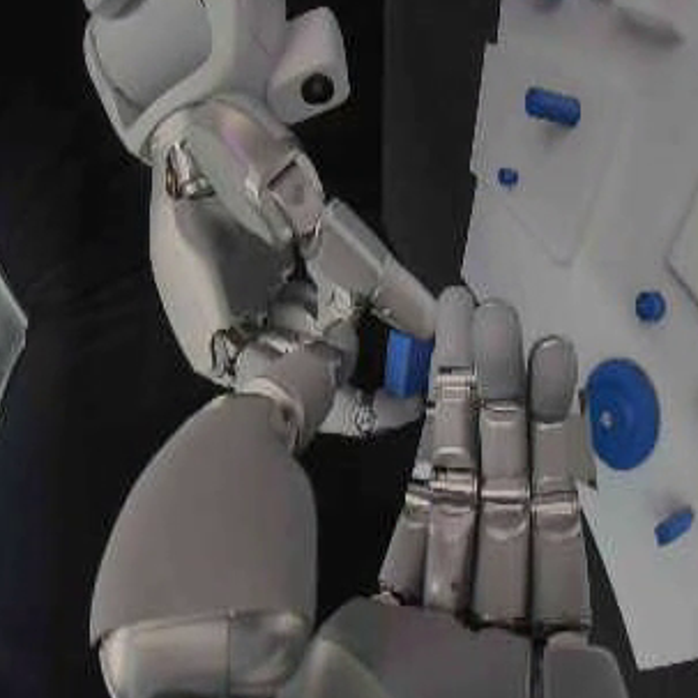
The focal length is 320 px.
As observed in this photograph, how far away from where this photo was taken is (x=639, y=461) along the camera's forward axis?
138 millimetres

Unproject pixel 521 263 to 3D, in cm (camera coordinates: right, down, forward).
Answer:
(15.6, -6.8, 26.3)

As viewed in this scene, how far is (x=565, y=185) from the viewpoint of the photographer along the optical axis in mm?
182

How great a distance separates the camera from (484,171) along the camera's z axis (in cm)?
27.6

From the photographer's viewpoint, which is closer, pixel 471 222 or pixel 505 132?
pixel 505 132

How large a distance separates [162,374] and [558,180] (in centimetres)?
98.3

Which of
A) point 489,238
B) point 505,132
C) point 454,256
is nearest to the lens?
point 505,132

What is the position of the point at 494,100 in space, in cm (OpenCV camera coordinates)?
(12.3, -18.3, 23.7)

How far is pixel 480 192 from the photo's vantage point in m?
0.311

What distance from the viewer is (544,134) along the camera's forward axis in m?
0.189

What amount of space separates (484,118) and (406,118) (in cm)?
28.4

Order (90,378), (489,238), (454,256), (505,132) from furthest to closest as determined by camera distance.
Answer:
(90,378)
(454,256)
(489,238)
(505,132)

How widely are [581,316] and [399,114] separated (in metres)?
0.465

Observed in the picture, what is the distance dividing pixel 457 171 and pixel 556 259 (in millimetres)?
197

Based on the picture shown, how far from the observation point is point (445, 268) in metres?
0.453

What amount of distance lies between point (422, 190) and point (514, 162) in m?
0.272

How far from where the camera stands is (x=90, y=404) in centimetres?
83.6

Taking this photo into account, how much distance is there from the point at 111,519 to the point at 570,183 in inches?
37.85

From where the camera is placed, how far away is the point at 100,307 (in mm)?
1127

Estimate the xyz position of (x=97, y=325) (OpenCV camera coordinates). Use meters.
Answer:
(-1.021, -0.123, 1.061)

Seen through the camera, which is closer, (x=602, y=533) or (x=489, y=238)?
(x=602, y=533)

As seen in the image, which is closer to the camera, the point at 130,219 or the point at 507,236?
the point at 507,236

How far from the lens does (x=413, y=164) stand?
0.510 metres
